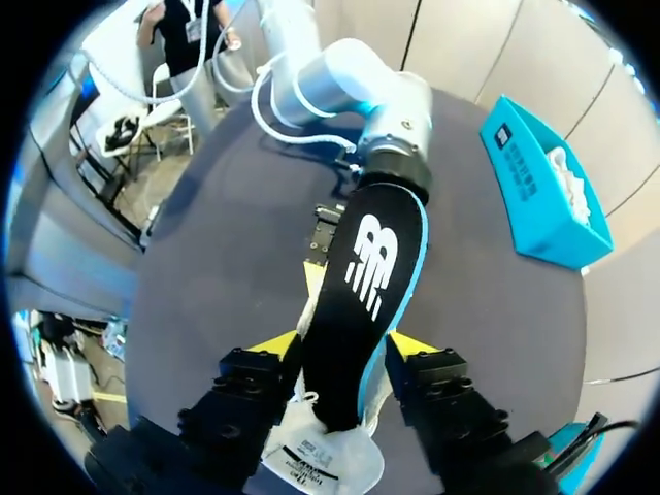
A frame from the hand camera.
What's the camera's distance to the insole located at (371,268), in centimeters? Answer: I'd estimate 14.7 centimeters.
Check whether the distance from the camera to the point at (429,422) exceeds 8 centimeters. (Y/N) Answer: N
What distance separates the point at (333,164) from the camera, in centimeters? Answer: About 33.7 centimeters.
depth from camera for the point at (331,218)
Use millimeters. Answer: Its depth is about 231 millimeters.
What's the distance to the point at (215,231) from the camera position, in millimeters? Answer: It's about 278 millimeters away.
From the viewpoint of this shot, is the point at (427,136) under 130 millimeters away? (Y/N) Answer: N
